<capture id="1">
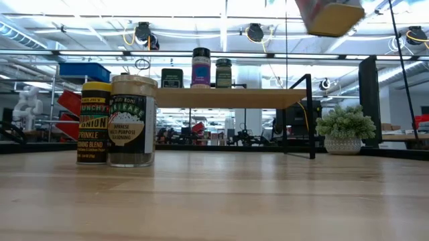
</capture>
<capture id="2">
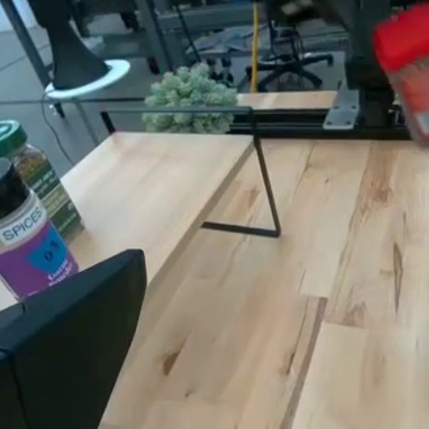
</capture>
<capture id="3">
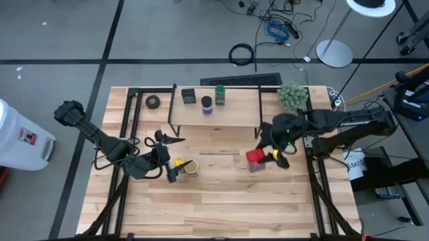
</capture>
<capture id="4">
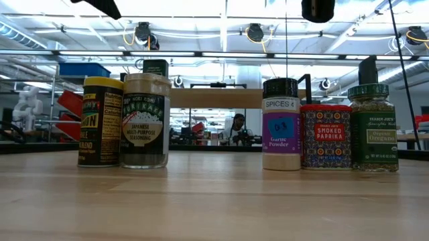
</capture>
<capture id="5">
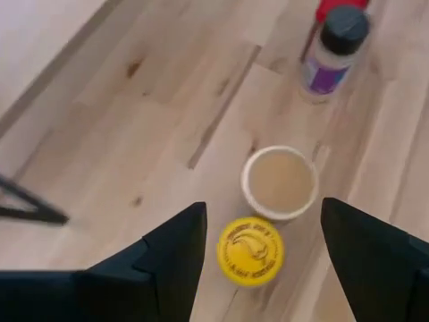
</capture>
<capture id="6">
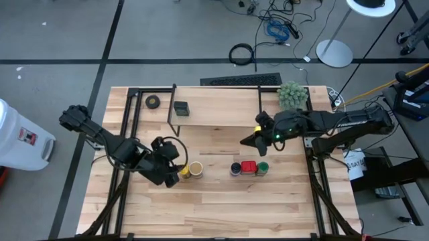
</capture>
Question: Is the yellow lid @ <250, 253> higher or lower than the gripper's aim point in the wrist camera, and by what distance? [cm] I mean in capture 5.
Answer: Go 7.3 cm down.

